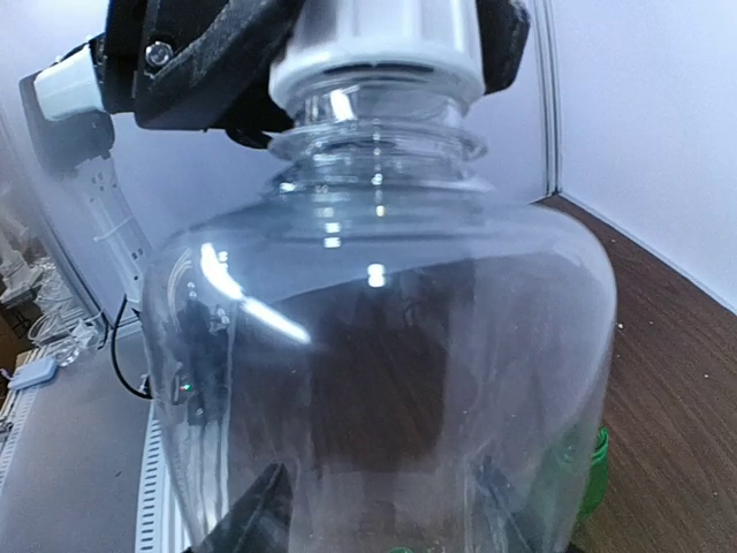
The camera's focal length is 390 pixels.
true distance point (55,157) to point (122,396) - 392 mm
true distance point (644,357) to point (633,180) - 337 mm
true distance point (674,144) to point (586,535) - 542 mm
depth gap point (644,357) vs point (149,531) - 64 mm
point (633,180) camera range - 563 mm
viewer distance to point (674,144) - 450 mm
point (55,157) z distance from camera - 308 mm
